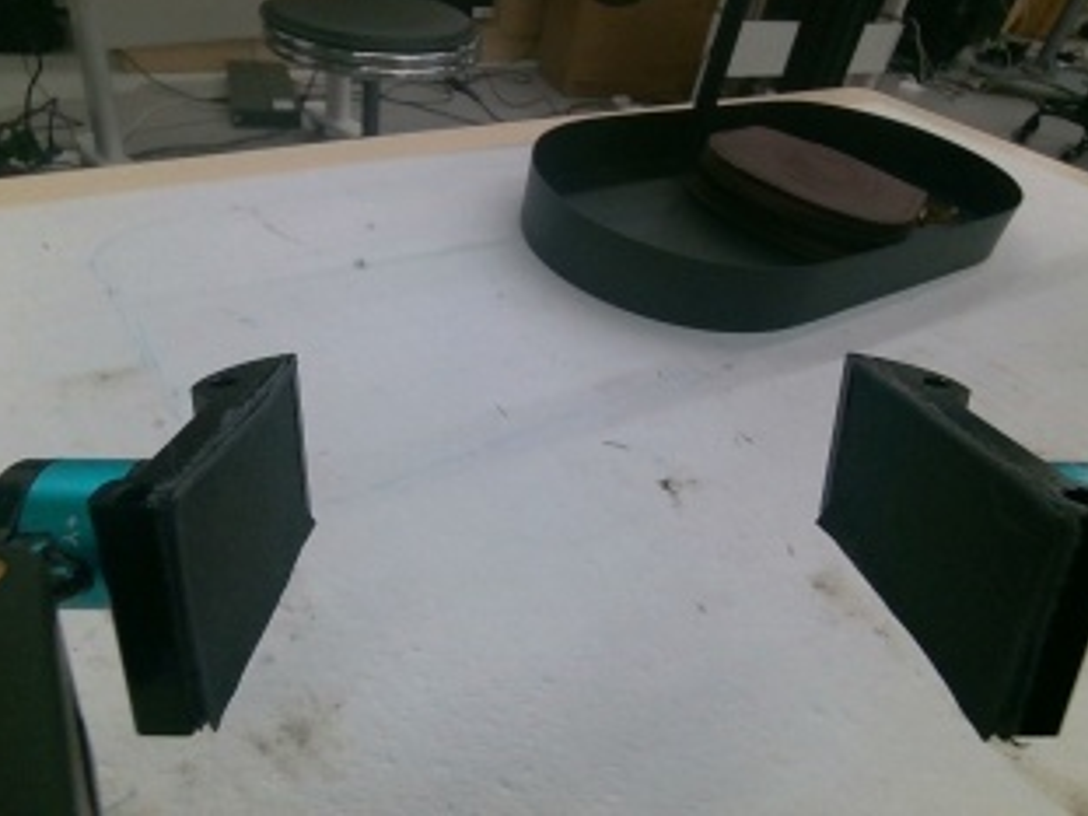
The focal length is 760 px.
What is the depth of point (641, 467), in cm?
23.6
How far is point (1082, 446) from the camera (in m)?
0.276
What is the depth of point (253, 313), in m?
0.273
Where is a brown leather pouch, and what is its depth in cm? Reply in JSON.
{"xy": [816, 201], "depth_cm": 35.0}
